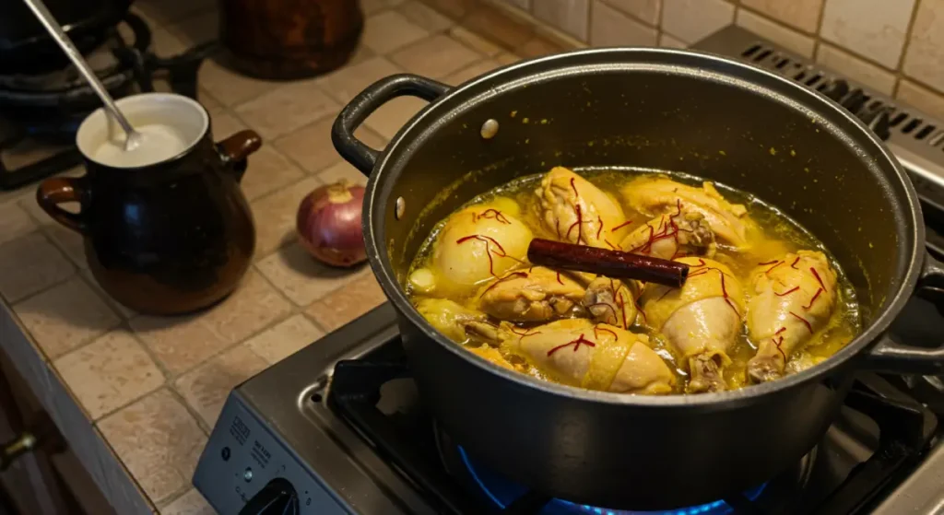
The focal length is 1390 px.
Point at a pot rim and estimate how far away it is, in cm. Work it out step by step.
Position in the image: (624, 398)
Edge pixels: (363, 228), (922, 243)
Size in pixels = √((922 - 363)² + (243 - 228)²) = 559 px
Real size ≈ 27.1 cm
Distance from the camera = focal length · real size / size in pixels = 1390 · 27.1 / 559 = 67.4 cm
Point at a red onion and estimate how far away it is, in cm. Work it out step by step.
Position in the image: (332, 225)
Edge pixels: (328, 186), (337, 265)
Size in pixels = √((337 - 328)² + (265 - 186)²) = 80 px
Real size ≈ 5.6 cm
Distance from the camera = focal length · real size / size in pixels = 1390 · 5.6 / 80 = 97.3 cm
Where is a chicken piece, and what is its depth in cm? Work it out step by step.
Position in the image: (590, 356)
Edge pixels: (500, 333), (673, 375)
Size in pixels = √((673 - 500)² + (375 - 333)²) = 178 px
Real size ≈ 9.3 cm
Distance from the camera = focal length · real size / size in pixels = 1390 · 9.3 / 178 = 72.6 cm
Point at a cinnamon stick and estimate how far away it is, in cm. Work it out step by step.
Position in the image: (607, 263)
Edge pixels: (527, 249), (686, 275)
Size in pixels = √((686 - 527)² + (275 - 249)²) = 161 px
Real size ≈ 8.8 cm
Distance from the camera = focal length · real size / size in pixels = 1390 · 8.8 / 161 = 76.0 cm
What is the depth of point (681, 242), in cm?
80.7
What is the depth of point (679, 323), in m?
0.755
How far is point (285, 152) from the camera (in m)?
1.109
